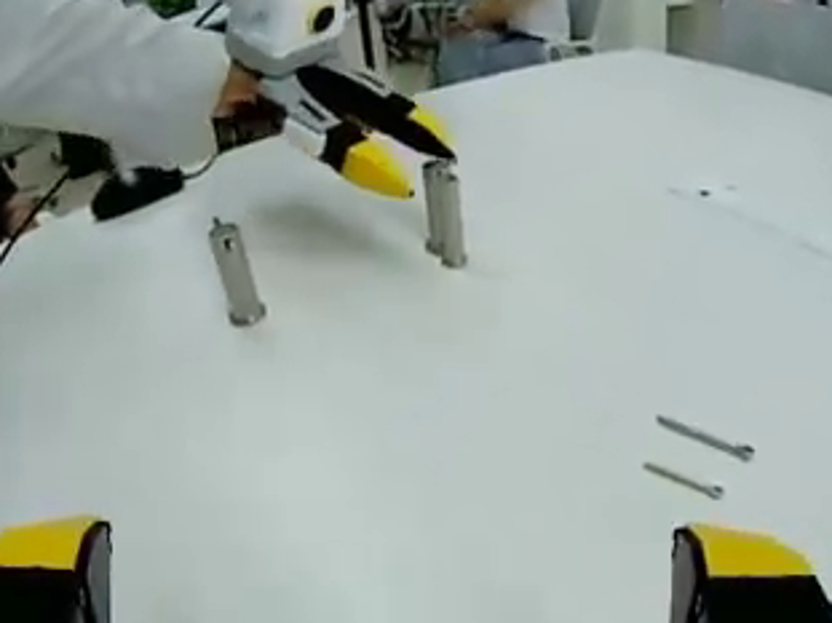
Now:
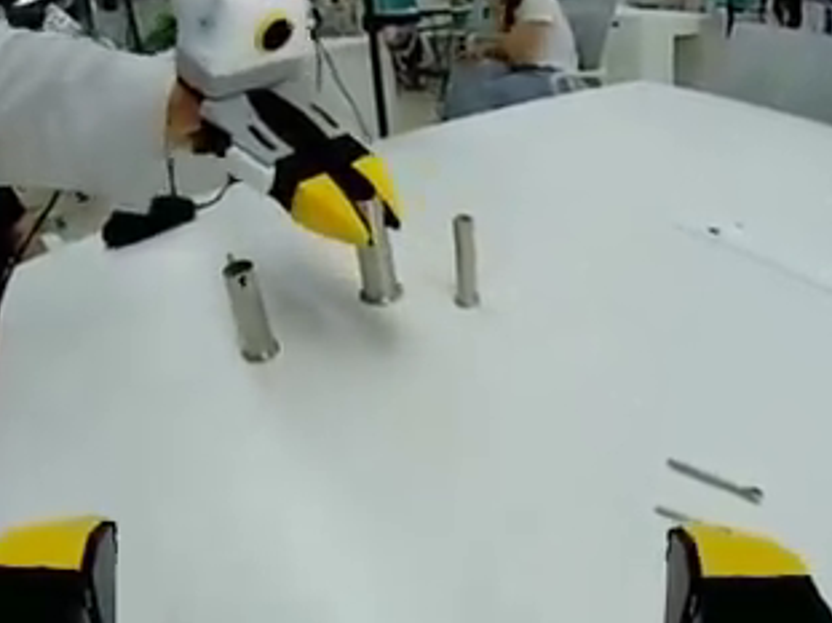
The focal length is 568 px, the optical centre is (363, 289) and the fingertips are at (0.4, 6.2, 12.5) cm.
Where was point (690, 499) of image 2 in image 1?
[680, 457]
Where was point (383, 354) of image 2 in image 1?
[372, 315]
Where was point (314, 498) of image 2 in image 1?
[302, 463]
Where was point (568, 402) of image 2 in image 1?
[557, 360]
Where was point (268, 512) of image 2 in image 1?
[257, 479]
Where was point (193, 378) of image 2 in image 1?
[182, 345]
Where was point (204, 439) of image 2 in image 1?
[193, 407]
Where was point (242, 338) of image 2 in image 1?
[229, 302]
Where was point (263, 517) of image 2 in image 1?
[252, 485]
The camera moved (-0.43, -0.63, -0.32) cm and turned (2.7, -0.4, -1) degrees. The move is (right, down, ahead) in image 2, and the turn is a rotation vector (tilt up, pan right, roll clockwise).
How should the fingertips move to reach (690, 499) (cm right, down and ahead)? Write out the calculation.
Same point in image 1: (680, 457)
Lens distortion: too large to triangulate
Depth by eye ≈ 21.6 cm
Right of the camera ≈ 15.0 cm
Down from the camera ≈ 9.7 cm
From the fingertips = (right, down, depth) - fingertips = (15.0, 9.7, 21.6) - (0.4, 6.2, 12.5) = (14.6, 3.5, 9.1) cm
Between the fingers? no
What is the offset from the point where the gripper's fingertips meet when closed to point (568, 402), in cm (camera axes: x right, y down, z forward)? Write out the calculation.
Same point in image 1: (557, 360)
Lens distortion: small
Corrected for the turn = (557, 360) rotated by (-2.7, 0.4, 1) degrees = (561, 391)
Disparity in y = 391 - 402 = -11 px
Pixels from centre = 391 - 289 = 102 px
Depth = (focal length * move down - pixels from centre * move ahead) / disparity = (568 * (-0.63) - 102 * (-0.32)) / (-11) = (-357.84 - (-32.64)) / (-11) = -325.2 / (-11) = 29.6 cm
Right of the camera ≈ 11.3 cm
Down from the camera ≈ 6.3 cm
From the fingertips = (right, down, depth) - fingertips = (11.3, 6.3, 29.6) - (0.4, 6.2, 12.5) = (10.9, 0.1, 17.1) cm
Between the fingers? no
